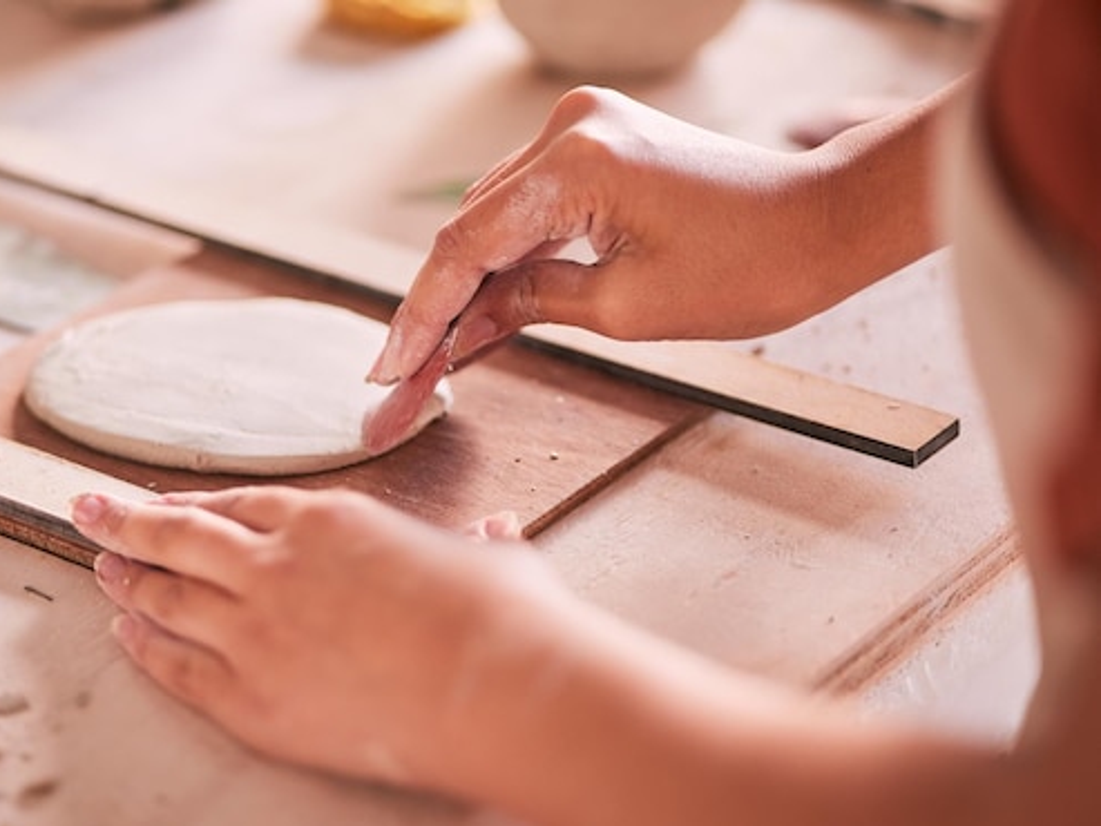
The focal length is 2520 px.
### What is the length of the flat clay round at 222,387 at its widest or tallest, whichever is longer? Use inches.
6.1 in.

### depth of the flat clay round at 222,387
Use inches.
36.1 in.

